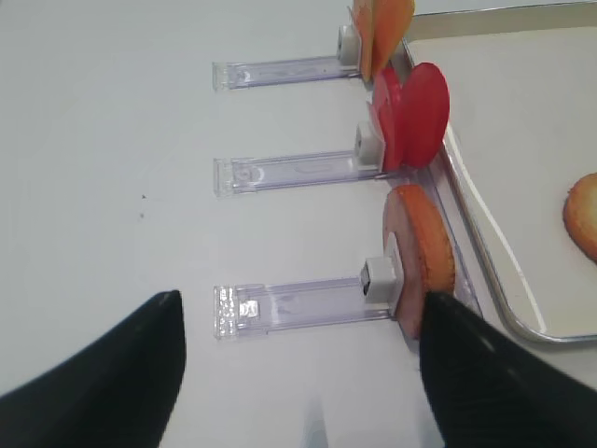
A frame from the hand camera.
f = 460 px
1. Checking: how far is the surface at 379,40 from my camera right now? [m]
0.426
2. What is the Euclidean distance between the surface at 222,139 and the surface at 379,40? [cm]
17.3
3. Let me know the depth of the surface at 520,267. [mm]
349
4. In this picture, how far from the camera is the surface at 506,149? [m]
0.415
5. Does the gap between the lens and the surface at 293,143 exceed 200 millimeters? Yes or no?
yes
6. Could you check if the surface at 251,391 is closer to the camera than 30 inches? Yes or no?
yes
